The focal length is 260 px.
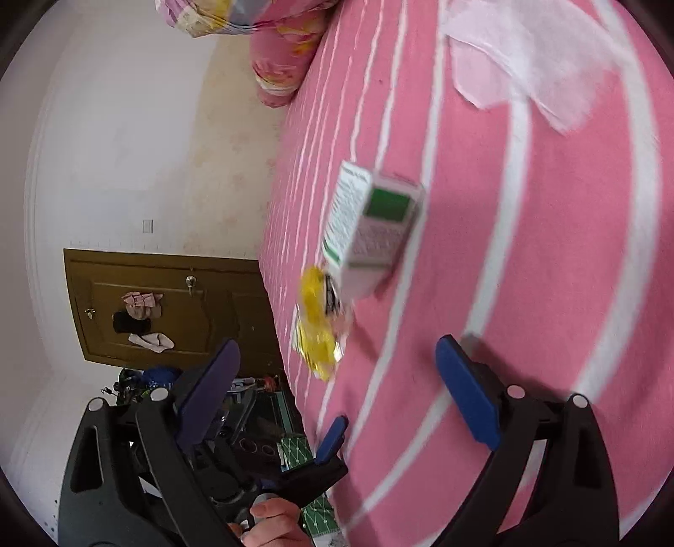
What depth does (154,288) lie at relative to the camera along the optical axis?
138.4cm

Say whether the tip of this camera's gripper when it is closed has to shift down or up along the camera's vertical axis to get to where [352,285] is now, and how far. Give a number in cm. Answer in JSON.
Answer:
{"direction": "up", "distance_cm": 2.7}

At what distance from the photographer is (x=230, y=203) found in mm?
1450

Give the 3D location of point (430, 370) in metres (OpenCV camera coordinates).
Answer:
(0.055, 0.059, 0.141)

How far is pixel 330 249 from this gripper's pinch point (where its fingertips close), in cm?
6.8

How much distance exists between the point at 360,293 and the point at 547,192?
134 millimetres

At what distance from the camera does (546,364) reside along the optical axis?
7.2cm

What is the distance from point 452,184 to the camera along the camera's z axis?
0.434ft

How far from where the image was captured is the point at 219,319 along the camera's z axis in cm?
159.4

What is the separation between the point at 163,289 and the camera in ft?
4.616

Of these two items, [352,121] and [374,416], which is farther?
[352,121]

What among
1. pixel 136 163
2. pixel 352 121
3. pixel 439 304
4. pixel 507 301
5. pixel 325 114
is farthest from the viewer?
pixel 136 163

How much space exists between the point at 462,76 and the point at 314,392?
38.9 cm

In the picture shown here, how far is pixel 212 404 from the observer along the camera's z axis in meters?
0.084

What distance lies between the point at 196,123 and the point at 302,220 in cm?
134.5

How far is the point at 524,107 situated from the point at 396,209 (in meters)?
0.097

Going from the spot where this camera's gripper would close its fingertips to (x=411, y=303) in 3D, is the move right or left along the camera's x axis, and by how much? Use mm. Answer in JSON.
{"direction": "right", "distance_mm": 47}

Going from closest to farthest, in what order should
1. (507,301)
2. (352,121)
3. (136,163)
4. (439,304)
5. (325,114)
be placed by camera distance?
(507,301) < (439,304) < (352,121) < (325,114) < (136,163)

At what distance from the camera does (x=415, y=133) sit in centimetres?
16.4

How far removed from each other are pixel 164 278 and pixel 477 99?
5.764 ft

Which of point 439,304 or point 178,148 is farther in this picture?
point 178,148

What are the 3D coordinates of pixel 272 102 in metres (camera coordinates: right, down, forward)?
(-0.276, -0.709, 0.909)

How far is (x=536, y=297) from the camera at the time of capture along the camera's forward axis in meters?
0.082

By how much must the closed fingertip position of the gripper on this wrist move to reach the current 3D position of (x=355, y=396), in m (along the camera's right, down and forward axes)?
(0.016, 0.084, 0.100)

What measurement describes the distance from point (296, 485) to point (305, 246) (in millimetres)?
353

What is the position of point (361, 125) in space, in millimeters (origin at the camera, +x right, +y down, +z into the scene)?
(26, -158, 251)

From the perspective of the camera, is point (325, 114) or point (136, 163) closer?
point (325, 114)
